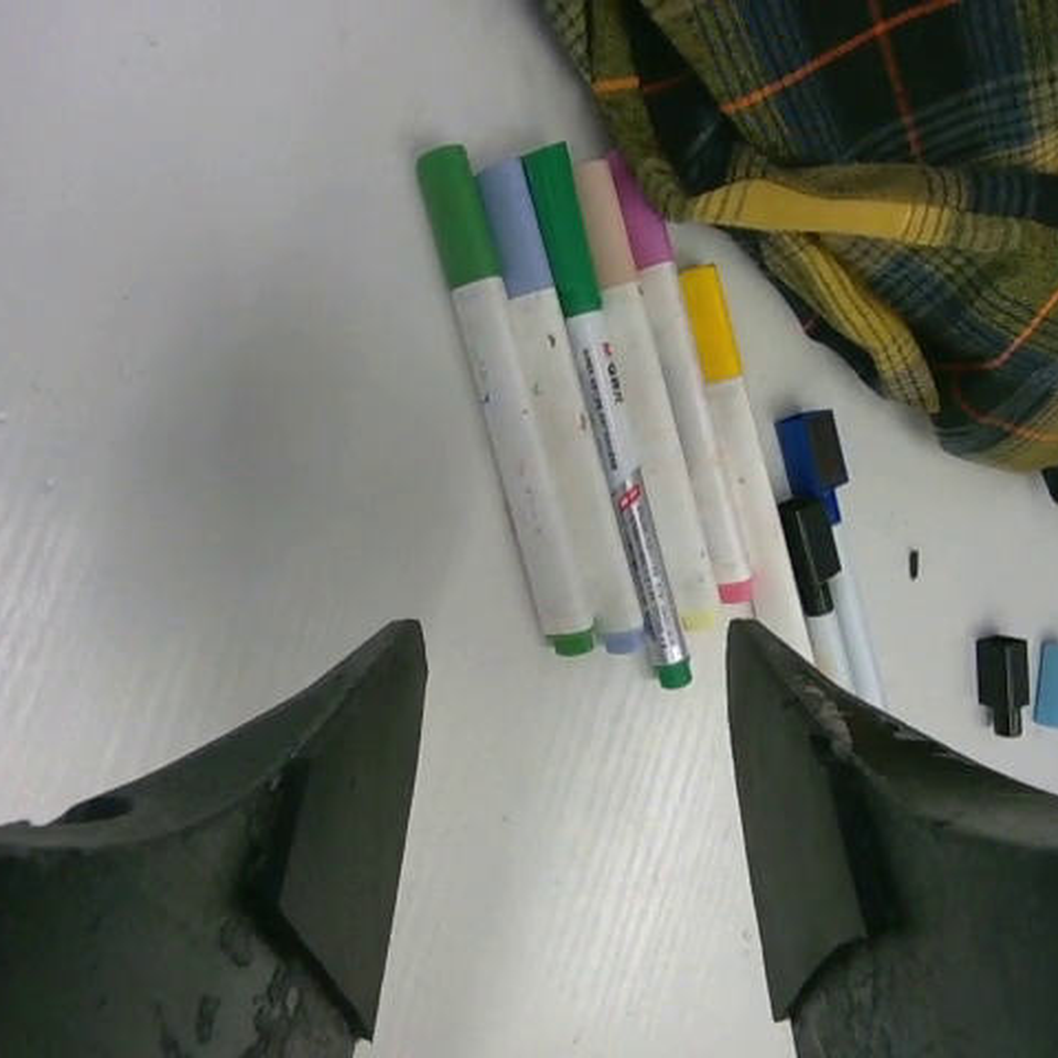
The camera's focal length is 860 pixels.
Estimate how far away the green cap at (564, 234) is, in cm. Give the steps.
Actual size ≈ 3.8 cm
Opposite edges: (543, 149), (584, 311)
Size in the image = √((584 - 543)² + (311 - 149)²) = 167 px
Depth = focal length · actual size / size in the image = 860 · 3.8 / 167 = 19.6 cm
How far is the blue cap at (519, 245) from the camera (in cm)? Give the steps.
Actual size ≈ 3.0 cm
Opposite edges: (497, 163), (532, 293)
Size in the image = √((532 - 497)² + (293 - 163)²) = 135 px
Depth = focal length · actual size / size in the image = 860 · 3.0 / 135 = 19.1 cm
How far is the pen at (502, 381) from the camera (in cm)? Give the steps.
Actual size ≈ 12.2 cm
Opposite edges: (439, 147), (575, 654)
Size in the image = √((575 - 439)² + (654 - 147)²) = 525 px
Depth = focal length · actual size / size in the image = 860 · 12.2 / 525 = 20.0 cm
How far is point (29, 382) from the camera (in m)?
0.16
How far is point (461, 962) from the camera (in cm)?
20.9
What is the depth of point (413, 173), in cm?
19.5
